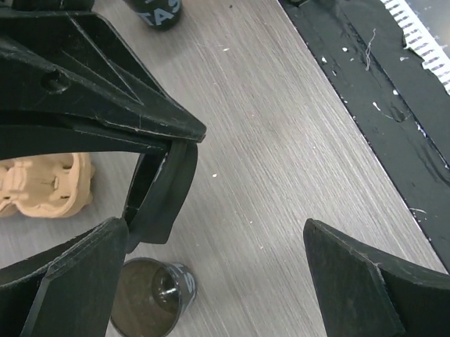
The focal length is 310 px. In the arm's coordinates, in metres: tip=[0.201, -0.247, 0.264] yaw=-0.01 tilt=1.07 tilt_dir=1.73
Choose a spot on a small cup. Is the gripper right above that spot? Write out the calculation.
Small cup: pixel (150, 300)
Going straight down, the gripper lands at: (276, 235)
Error right in the picture ≈ -0.155 m
Error up in the picture ≈ -0.081 m
Picture right, in the arm's axes = (cos(yaw), sin(yaw)) = (cos(-0.01), sin(-0.01)) = (1.000, -0.010)
Picture up, in the arm's axes = (-sin(yaw), cos(yaw)) = (0.010, 1.000)
Move = error right · picture right + error up · picture up = -0.155 · (1.000, -0.010) + (-0.081) · (0.010, 1.000) = (-0.156, -0.079) m
Goal = tip + move = (0.201, -0.247) + (-0.156, -0.079) = (0.045, -0.326) m
Length of the move = √((-0.156)² + (-0.079)²) = 0.175 m
Lined up (within 0.02 m)? 0.175 ≥ 0.02, so no
